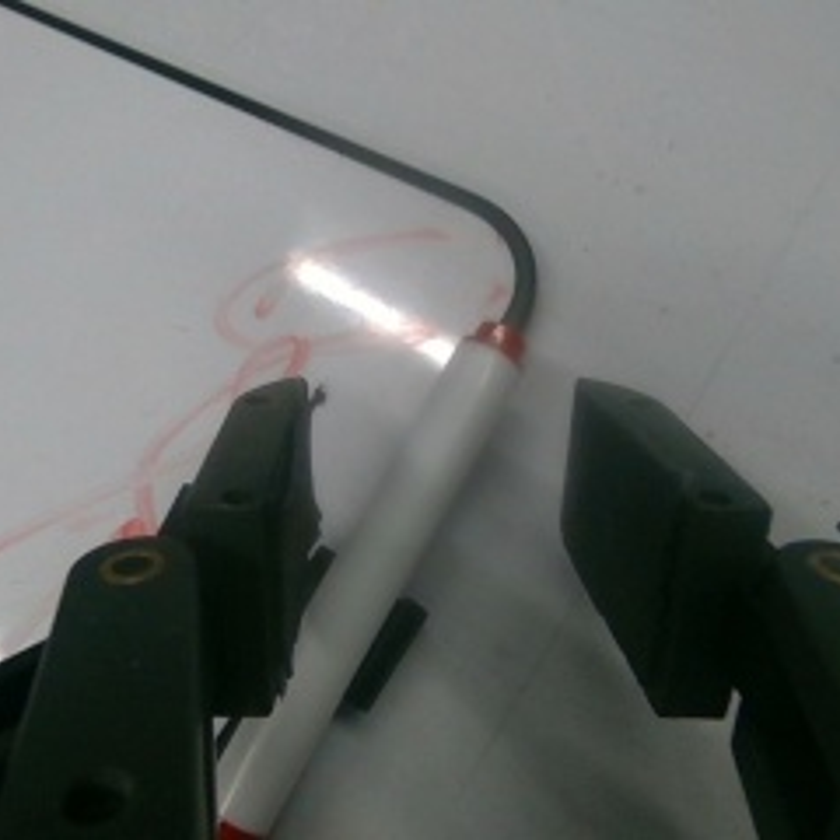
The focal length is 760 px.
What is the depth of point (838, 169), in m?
0.135
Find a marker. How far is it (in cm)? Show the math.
Pixel: (411, 509)
Edges: (334, 564), (398, 599)
Size in the image = √((398 − 334)² + (599 − 564)²) = 73 px
True size ≈ 1.1 cm
Depth = focal length × true size / size in the image = 760 × 1.1 / 73 = 11.5 cm
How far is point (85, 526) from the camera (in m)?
0.127
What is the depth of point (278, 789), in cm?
9.2
